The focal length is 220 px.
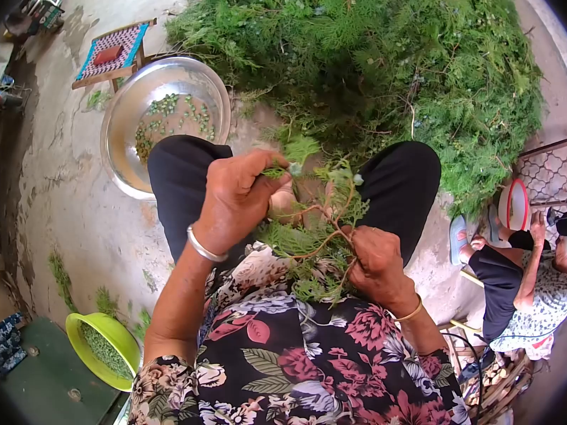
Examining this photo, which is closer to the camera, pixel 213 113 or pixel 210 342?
pixel 210 342

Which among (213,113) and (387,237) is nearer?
(387,237)

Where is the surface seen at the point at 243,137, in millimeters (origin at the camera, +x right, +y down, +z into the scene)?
(-137, -257, 708)

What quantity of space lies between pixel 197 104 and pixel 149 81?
0.209 metres

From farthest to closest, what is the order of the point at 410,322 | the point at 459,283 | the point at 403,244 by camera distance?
the point at 459,283
the point at 403,244
the point at 410,322

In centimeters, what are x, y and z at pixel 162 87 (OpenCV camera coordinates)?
(-44.4, -45.2, 60.9)

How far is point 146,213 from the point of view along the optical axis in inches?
27.58

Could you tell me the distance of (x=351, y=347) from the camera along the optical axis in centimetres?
18.8

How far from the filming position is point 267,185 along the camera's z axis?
220 mm

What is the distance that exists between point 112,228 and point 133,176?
29.8 cm

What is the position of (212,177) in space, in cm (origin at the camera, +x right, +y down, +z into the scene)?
(-6.4, -3.1, 19.0)

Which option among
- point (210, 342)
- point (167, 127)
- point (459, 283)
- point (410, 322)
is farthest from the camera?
point (459, 283)

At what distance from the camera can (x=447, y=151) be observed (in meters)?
0.638

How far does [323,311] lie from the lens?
228mm

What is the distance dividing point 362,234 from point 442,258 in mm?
860

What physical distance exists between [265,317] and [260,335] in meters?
0.025

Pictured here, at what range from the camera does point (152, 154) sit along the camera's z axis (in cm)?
36.5

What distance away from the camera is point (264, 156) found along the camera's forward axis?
0.201 metres

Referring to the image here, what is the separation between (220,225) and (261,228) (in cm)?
4.6

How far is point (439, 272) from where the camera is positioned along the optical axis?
79.9 cm

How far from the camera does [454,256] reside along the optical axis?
2.503 feet

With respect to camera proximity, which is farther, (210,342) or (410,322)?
(410,322)

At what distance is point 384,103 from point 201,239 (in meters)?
0.685
